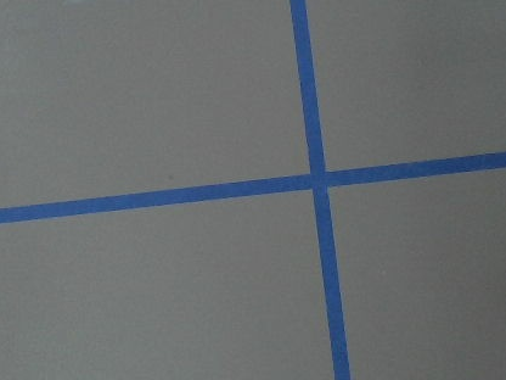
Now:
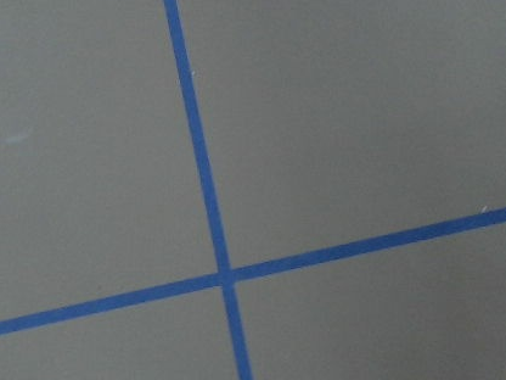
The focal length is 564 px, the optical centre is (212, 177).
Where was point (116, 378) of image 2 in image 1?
[182, 281]
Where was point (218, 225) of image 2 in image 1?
[316, 120]
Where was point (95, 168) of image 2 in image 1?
[175, 39]
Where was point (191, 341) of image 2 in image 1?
[272, 249]
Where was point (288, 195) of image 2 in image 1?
[404, 91]
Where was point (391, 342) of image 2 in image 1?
[503, 271]
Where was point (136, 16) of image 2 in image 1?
out of view
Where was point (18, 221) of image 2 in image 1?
[80, 93]
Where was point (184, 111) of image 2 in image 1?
out of view
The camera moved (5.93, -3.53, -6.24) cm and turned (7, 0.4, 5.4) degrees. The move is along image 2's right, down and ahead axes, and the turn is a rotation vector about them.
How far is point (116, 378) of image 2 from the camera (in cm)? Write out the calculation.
Match in image 1: (182, 281)
Lens distortion: small
With the camera's turn undone = (182, 281) rotated by (-7, -0.4, -5.4) degrees = (191, 357)
Disparity in x = 191 - 116 = 75 px
Pixels from centre = 191 - 212 = -21 px
Depth = (focal length * move right - pixels from centre * move ahead) / disparity = (564 * 5.93 - (-21) * (-6.24)) / 75 = (3344.52 - 131.04) / 75 = 3213.48 / 75 = 42.8 cm
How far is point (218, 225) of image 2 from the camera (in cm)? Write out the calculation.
Match in image 1: (316, 120)
Lens distortion: small
With the camera's turn undone = (316, 120) rotated by (-7, -0.4, -5.4) degrees = (309, 180)
Disparity in x = 309 - 218 = 91 px
Pixels from centre = 309 - 212 = 97 px
Depth = (focal length * move right - pixels from centre * move ahead) / disparity = (564 * 5.93 - 97 * (-6.24)) / 91 = (3344.52 - (-605.28)) / 91 = 3949.8 / 91 = 43.4 cm
